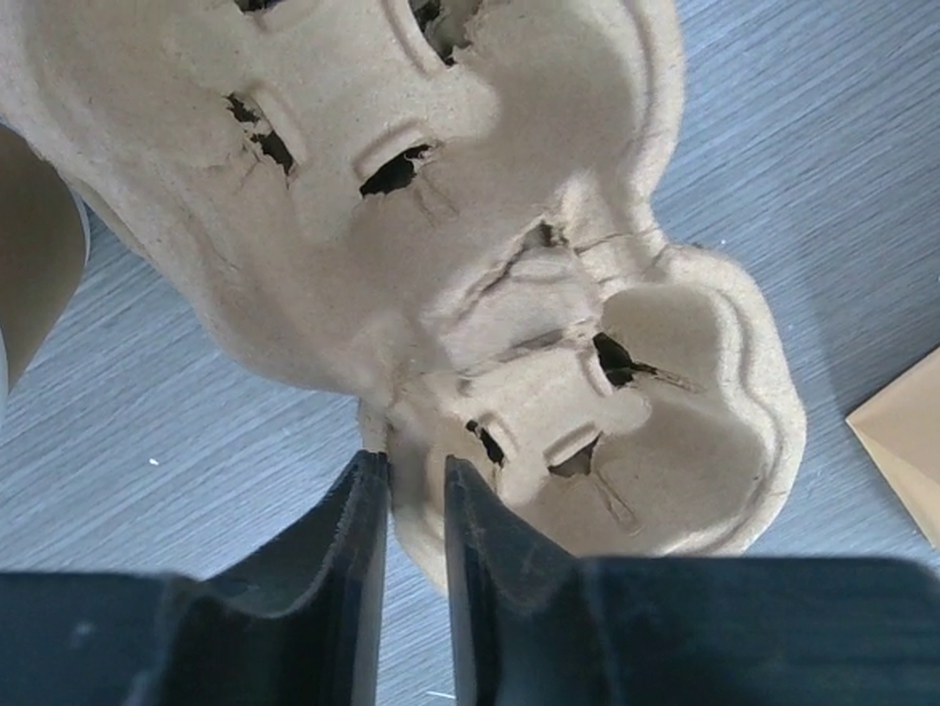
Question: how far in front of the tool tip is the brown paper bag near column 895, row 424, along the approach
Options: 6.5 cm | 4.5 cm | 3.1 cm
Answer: 6.5 cm

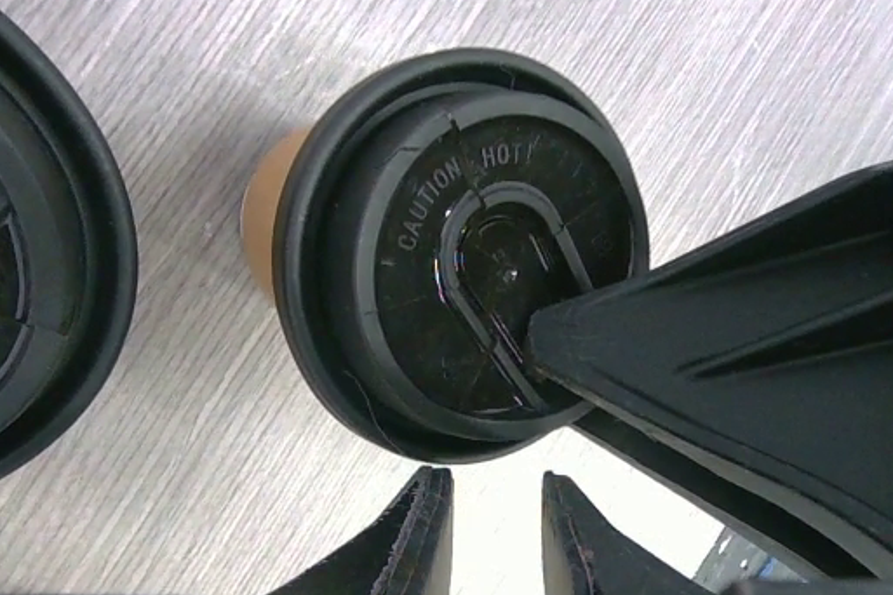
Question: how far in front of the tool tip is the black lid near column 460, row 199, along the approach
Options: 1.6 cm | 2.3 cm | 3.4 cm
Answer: 3.4 cm

